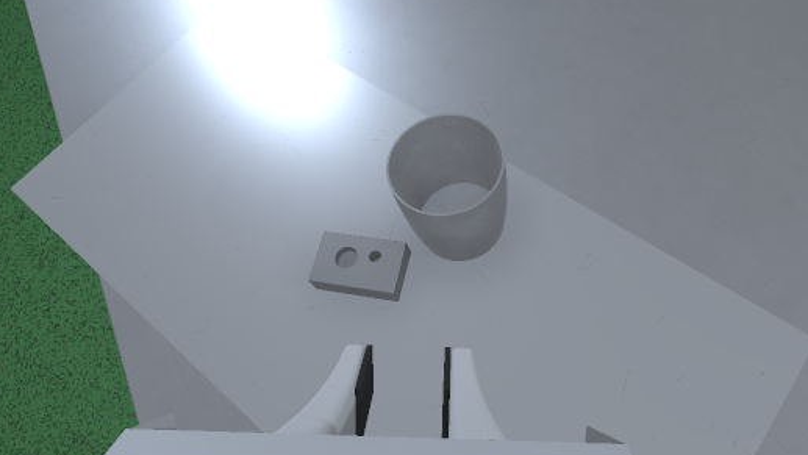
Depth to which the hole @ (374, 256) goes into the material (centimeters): 1.4
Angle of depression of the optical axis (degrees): 61
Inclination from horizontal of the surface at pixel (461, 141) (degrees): 88
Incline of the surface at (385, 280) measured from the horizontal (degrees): 0
